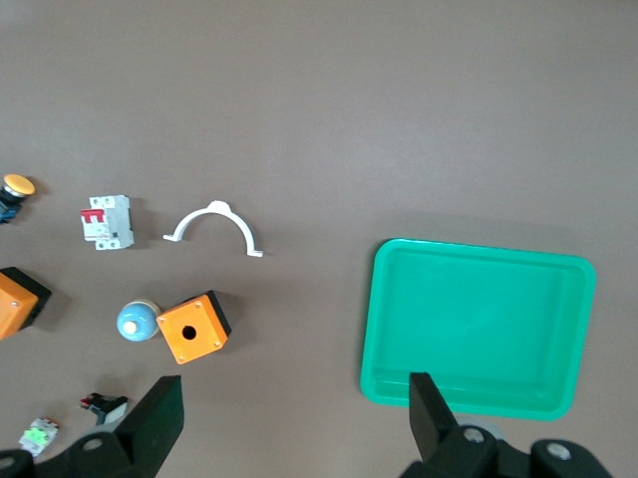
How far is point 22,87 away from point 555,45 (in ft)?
2.605

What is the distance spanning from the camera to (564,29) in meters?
0.550

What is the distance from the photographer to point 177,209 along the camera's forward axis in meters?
0.599

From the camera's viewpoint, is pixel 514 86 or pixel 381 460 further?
pixel 381 460

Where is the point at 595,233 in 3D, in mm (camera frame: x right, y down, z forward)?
(422, -11, 588)

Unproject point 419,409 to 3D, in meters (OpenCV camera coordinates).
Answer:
(0.034, 0.059, 0.133)

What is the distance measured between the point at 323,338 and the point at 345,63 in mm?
423

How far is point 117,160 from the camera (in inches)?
23.26

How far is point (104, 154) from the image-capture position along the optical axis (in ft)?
1.936

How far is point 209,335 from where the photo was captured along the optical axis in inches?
21.85

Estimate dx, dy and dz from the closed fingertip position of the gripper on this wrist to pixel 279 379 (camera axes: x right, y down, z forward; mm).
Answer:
(-58, 170, 469)

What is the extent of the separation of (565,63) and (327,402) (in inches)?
25.02

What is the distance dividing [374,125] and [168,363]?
1.653 feet

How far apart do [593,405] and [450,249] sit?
36.6 centimetres

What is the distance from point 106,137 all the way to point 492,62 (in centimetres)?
59.0

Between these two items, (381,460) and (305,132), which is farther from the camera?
(381,460)

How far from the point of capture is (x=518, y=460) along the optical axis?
0.329ft

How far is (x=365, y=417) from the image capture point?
63.8 cm

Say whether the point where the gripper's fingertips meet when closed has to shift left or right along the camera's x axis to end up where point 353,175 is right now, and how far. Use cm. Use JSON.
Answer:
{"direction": "right", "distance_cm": 5.9}

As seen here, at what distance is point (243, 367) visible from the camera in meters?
0.632

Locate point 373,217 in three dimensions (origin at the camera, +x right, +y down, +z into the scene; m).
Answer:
(0.080, -0.035, 0.594)

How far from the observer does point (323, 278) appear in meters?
0.608

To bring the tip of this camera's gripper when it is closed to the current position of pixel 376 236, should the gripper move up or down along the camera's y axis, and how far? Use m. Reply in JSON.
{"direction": "up", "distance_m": 0.066}

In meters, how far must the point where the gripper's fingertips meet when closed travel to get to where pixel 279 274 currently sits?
0.449
